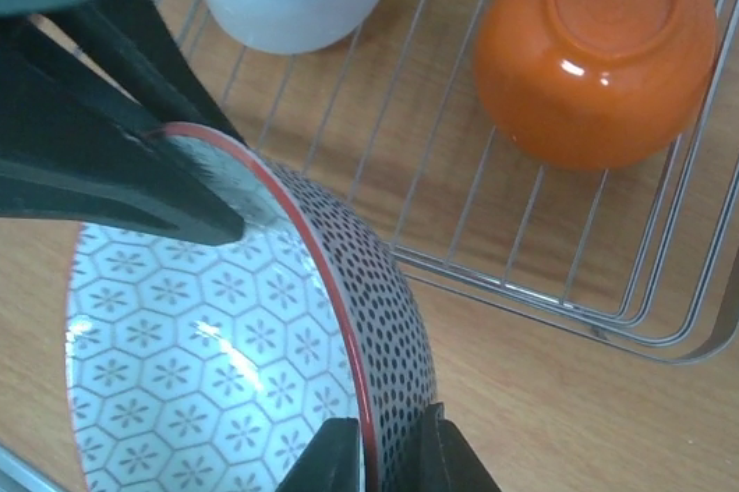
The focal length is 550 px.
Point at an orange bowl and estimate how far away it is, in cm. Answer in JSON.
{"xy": [598, 39], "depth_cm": 22.7}
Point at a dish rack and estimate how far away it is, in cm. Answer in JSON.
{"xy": [635, 259], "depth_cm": 29.1}
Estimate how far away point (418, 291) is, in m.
0.304
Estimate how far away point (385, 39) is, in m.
0.329
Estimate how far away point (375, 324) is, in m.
0.095
